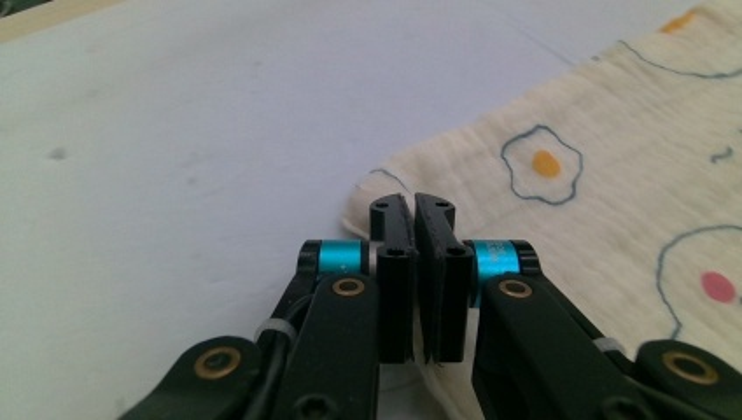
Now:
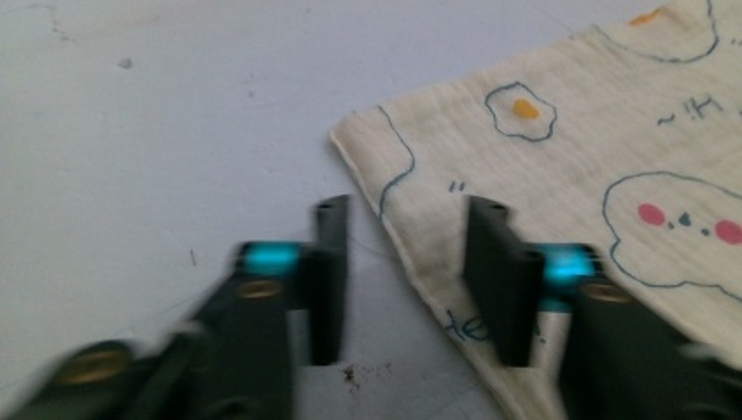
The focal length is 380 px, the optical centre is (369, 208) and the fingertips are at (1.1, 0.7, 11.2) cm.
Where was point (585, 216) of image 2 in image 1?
[637, 291]
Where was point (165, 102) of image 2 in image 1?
[100, 200]
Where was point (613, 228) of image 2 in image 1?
[671, 307]
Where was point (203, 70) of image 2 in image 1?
[143, 154]
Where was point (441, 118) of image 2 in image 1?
[452, 177]
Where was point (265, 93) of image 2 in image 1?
[208, 177]
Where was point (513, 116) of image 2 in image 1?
[532, 172]
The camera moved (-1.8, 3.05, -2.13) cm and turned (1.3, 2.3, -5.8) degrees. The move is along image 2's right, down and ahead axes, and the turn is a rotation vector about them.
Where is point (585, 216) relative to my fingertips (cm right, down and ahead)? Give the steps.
Same point in image 1: (637, 291)
Lens distortion: small
With the camera's turn undone = (637, 291) rotated by (-1.3, -2.3, 5.8) degrees = (606, 323)
Parallax in y = 323 - 216 = 107 px
Pixels from centre = 323 - 208 = 115 px
Depth = (focal length * move down - pixels from centre * move ahead) / parallax = (380 * 3.05 - 115 * (-2.13)) / 107 = (1159 - (-244.95)) / 107 = 1403.95 / 107 = 13.1 cm
Right of the camera = (x - centre x) * depth / focal length = (585 - 369) * 13.1 / 380 = 7.4 cm
Down from the camera = (y - centre y) * depth / focal length = (216 - 208) * 13.1 / 380 = 0.3 cm
From the fingertips = (right, down, depth) - fingertips = (7.4, 0.3, 13.1) - (1.1, 0.7, 11.2) = (6.3, -0.4, 1.9) cm
Would closing now pinch that exact spot? no
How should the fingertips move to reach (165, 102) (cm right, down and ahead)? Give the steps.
Same point in image 1: (100, 200)
Lens distortion: small
With the camera's turn undone = (100, 200) rotated by (-1.3, -2.3, 5.8) degrees = (79, 180)
Parallax in x = 79 - 165 = -86 px
Pixels from centre = 79 - 369 = -290 px
Depth = (focal length * move right - pixels from centre * move ahead) / parallax = (380 * (-1.8) - (-290) * (-2.13)) / (-86) = (-684 - 617.7) / (-86) = -1301.7 / (-86) = 15.1 cm
Right of the camera = (x - centre x) * depth / focal length = (165 - 369) * 15.1 / 380 = -8.1 cm
Down from the camera = (y - centre y) * depth / focal length = (102 - 208) * 15.1 / 380 = -4.2 cm
From the fingertips = (right, down, depth) - fingertips = (-8.1, -4.2, 15.1) - (1.1, 0.7, 11.2) = (-9.2, -4.9, 3.9) cm
Would closing now pinch that exact spot? no
